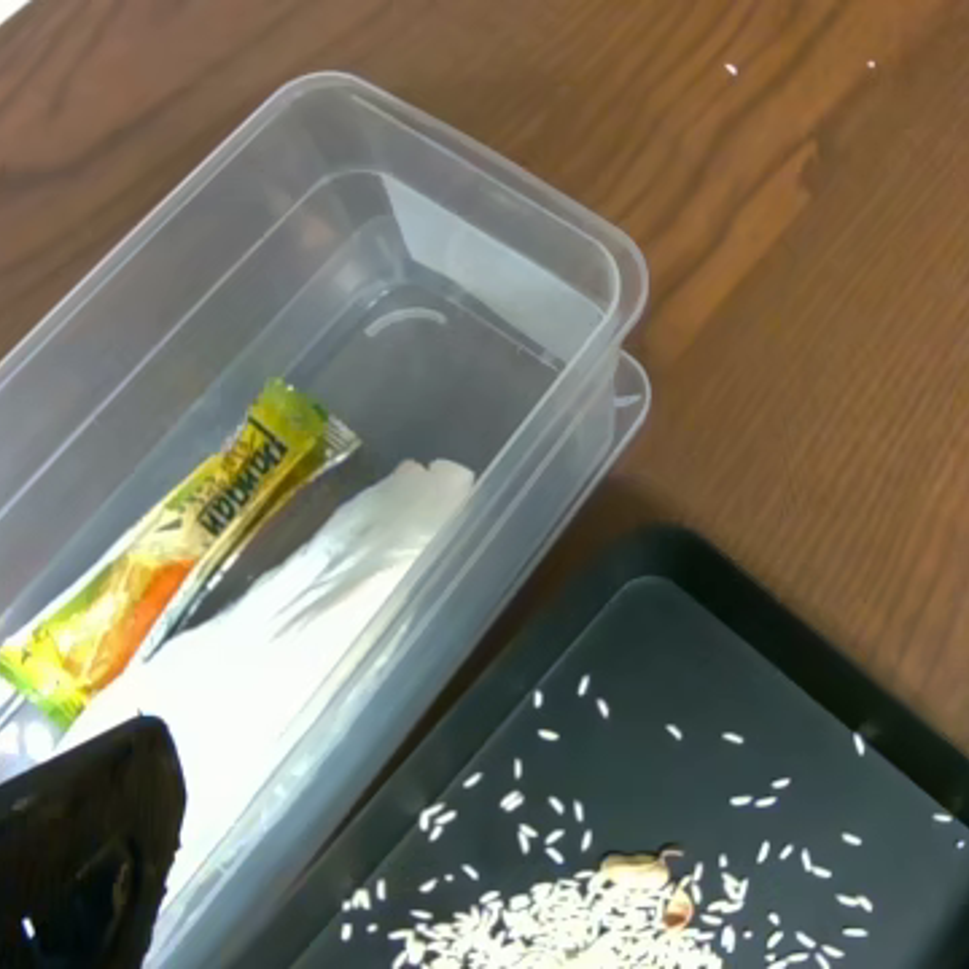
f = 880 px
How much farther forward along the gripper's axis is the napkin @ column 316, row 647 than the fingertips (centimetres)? 16.4 centimetres
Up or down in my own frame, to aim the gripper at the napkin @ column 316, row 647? Down
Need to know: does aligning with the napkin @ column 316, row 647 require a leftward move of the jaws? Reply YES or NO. YES
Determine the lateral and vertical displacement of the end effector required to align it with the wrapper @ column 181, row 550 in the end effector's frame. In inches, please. Left: 5.6 inches, then down: 2.9 inches
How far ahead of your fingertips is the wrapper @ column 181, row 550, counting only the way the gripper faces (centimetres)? 18.5 centimetres
